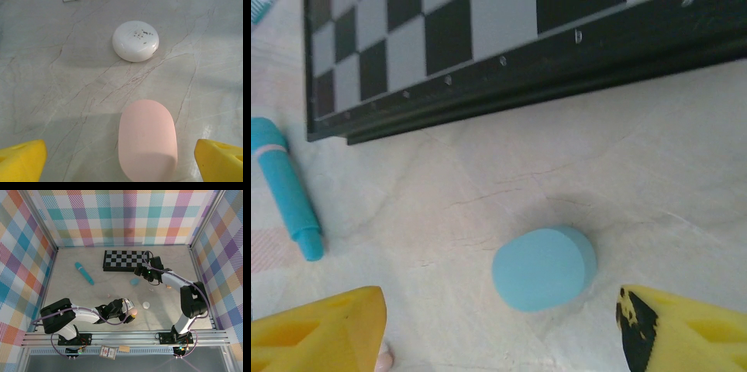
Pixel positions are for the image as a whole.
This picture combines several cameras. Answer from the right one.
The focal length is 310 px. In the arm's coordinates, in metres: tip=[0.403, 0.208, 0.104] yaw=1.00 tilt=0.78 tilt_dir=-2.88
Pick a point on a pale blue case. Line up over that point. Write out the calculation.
Pale blue case: at (544, 267)
Where the gripper would land: (582, 262)
Offset right in the image: about -0.021 m
Offset up in the image: about -0.005 m
Image right, in the arm's axes = (cos(yaw), sin(yaw)) = (cos(1.00), sin(1.00)) = (0.540, 0.841)
Image up, in the arm's axes = (-sin(yaw), cos(yaw)) = (-0.841, 0.540)
Move = offset right * image right + offset up * image up = -0.021 * (0.540, 0.841) + (-0.005) * (-0.841, 0.540) = (-0.007, -0.020) m
New position = tip + move = (0.403, 0.208) + (-0.007, -0.020) = (0.396, 0.188) m
Distance to move = sqrt((-0.007)^2 + (-0.020)^2) = 0.021 m
Lined up to begin with (within 0.02 m)? 0.021 >= 0.02, so no
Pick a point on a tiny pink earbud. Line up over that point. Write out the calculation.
Tiny pink earbud: at (384, 359)
Where the gripper would land: (582, 262)
Offset right in the image: about -0.202 m
Offset up in the image: about -0.118 m
Image right, in the arm's axes = (cos(yaw), sin(yaw)) = (cos(1.00), sin(1.00)) = (0.540, 0.841)
Image up, in the arm's axes = (-sin(yaw), cos(yaw)) = (-0.841, 0.540)
Move = offset right * image right + offset up * image up = -0.202 * (0.540, 0.841) + (-0.118) * (-0.841, 0.540) = (-0.010, -0.234) m
New position = tip + move = (0.403, 0.208) + (-0.010, -0.234) = (0.393, -0.026) m
Distance to move = sqrt((-0.010)^2 + (-0.234)^2) = 0.234 m
Lined up to begin with (within 0.02 m)? 0.234 >= 0.02, so no
